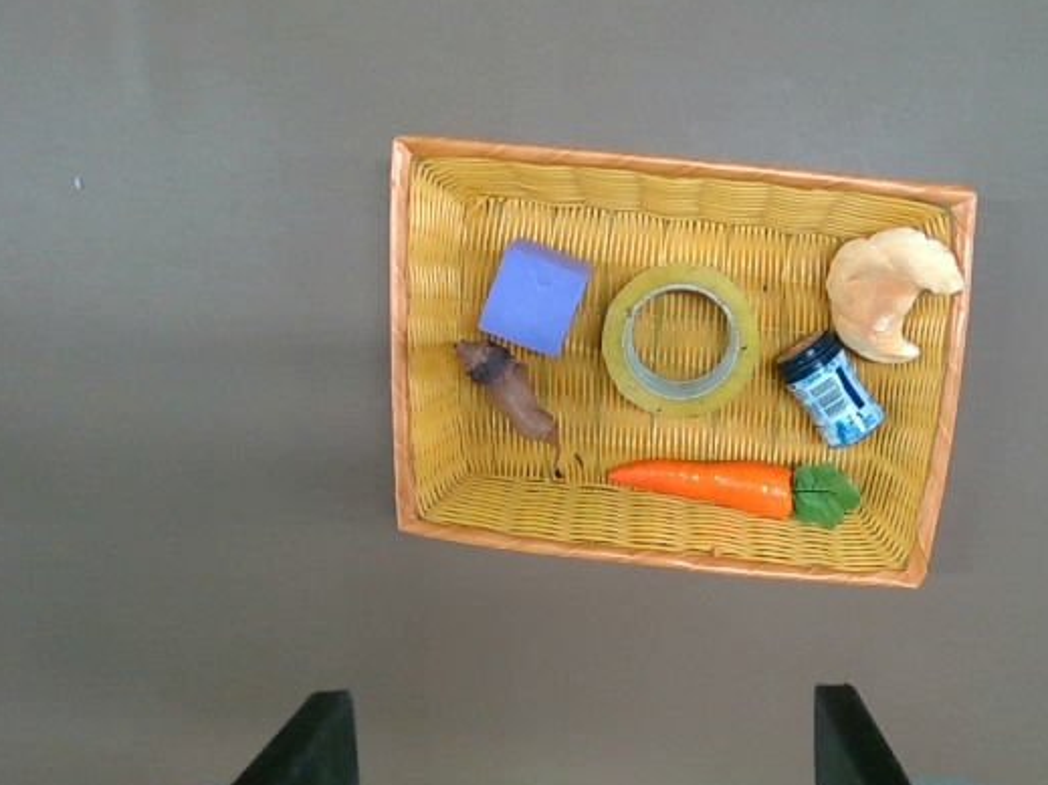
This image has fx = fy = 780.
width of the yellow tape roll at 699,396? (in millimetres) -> 111 millimetres
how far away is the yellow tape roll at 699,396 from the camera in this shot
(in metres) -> 0.571 metres
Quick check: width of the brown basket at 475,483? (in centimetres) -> 39.2 centimetres
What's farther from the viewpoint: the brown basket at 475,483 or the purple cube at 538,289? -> the brown basket
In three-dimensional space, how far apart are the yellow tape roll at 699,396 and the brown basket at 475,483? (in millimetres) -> 190 millimetres
